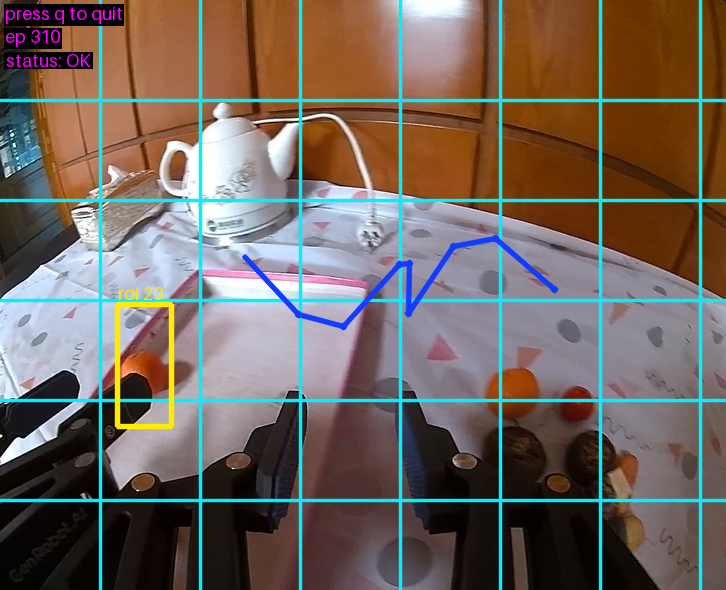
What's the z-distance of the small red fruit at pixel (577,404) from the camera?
The camera is 200 millimeters from the small red fruit at pixel (577,404).
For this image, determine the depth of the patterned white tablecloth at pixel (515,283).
Close to 322 millimeters.
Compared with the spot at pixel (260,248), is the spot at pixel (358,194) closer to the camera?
no
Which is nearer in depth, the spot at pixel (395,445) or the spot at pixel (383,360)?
The spot at pixel (395,445) sits closer.
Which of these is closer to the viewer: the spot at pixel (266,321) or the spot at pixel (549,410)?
The closer one is the spot at pixel (549,410).
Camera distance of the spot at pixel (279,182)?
Looks like 425 millimeters.
